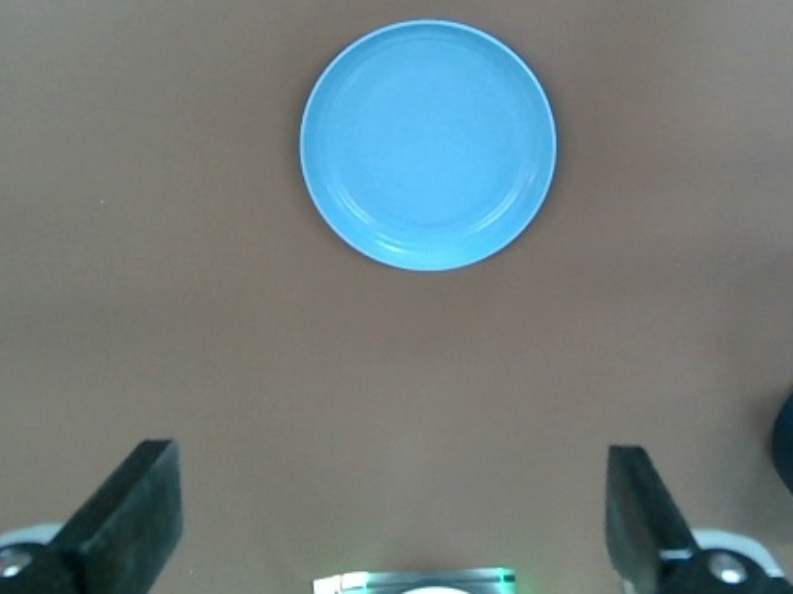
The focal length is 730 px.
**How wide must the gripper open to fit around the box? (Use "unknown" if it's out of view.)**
unknown

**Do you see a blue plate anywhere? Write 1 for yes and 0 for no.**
1

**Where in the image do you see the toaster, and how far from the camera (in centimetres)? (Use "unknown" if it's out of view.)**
unknown

